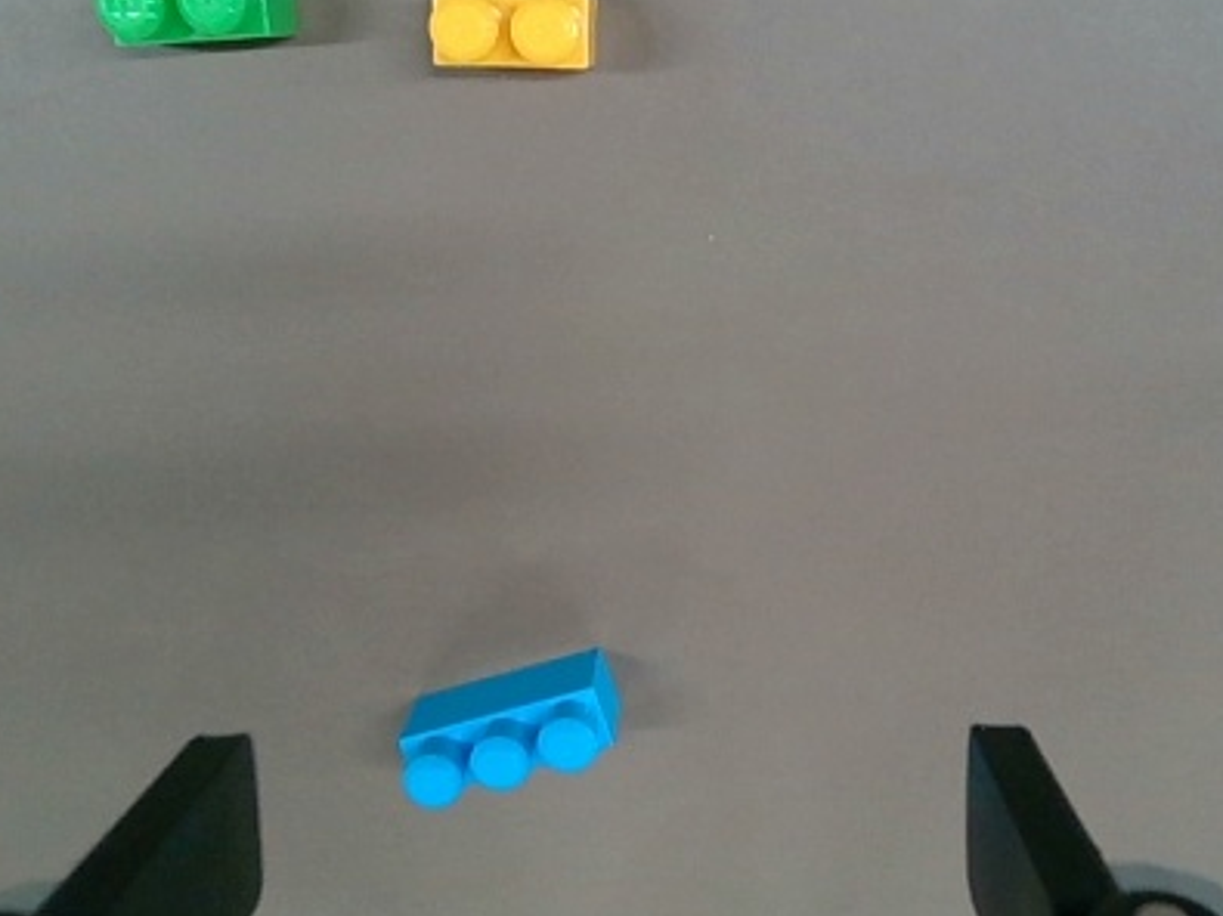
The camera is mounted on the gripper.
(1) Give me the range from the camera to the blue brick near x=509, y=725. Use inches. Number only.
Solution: 21.6
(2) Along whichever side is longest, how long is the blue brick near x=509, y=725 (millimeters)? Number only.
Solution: 104
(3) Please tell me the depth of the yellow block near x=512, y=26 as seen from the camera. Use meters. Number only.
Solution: 0.470
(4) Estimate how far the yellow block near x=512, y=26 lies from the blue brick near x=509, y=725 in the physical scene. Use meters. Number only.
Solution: 0.313
